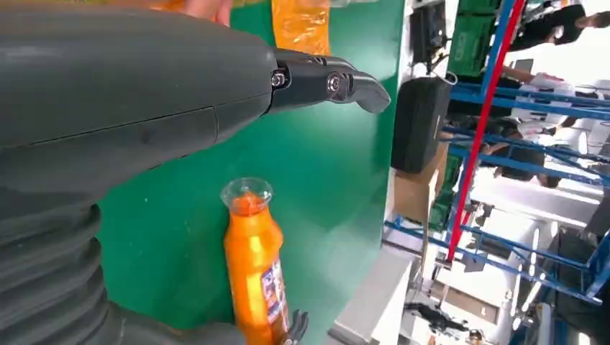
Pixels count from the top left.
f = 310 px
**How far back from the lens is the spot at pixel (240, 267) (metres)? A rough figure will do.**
0.40 metres.

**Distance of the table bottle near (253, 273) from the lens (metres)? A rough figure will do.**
0.40 metres.

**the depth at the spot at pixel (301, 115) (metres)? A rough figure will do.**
0.49 metres.

